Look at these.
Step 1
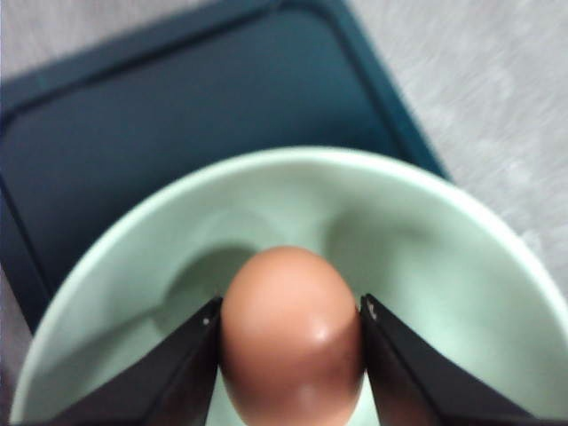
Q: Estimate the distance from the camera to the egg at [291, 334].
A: 10.0 centimetres.
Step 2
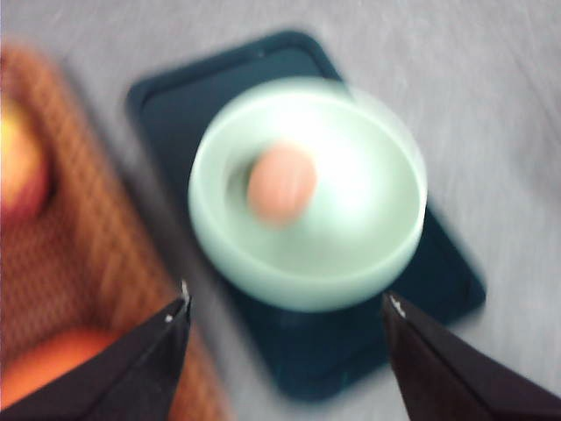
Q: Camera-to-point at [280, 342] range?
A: 25.5 centimetres.
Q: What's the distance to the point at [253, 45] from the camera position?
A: 32.4 centimetres.
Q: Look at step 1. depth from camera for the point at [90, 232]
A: 14.8 centimetres.
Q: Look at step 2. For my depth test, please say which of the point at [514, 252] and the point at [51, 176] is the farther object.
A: The point at [514, 252].
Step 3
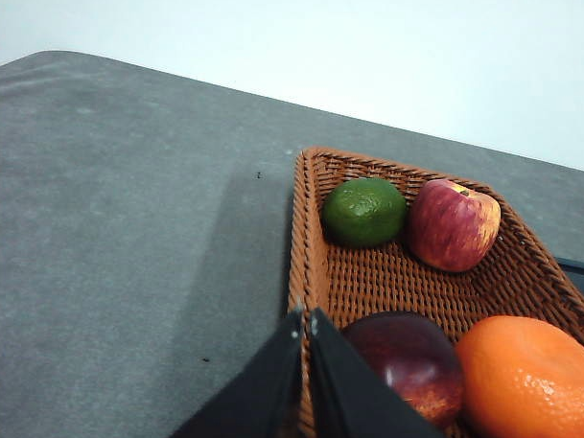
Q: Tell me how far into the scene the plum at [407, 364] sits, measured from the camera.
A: 19.4 centimetres.
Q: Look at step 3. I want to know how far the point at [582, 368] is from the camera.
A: 21.0 centimetres.
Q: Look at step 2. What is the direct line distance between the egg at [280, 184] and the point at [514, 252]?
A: 18.5 centimetres.
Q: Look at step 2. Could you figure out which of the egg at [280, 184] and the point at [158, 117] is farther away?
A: The point at [158, 117].
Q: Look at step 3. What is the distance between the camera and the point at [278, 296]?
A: 31.3 centimetres.
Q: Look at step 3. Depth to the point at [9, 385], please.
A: 21.9 centimetres.
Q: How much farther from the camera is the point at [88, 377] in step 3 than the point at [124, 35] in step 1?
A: 7.5 centimetres.
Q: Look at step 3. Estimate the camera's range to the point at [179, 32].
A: 66.6 centimetres.
